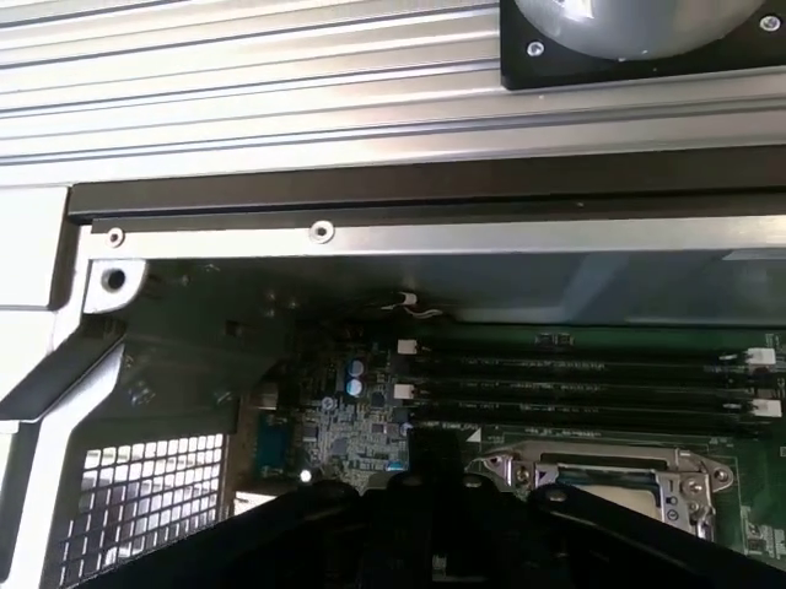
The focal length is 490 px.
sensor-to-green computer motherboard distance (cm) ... 24.2
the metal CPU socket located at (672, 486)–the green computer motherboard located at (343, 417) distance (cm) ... 14.8
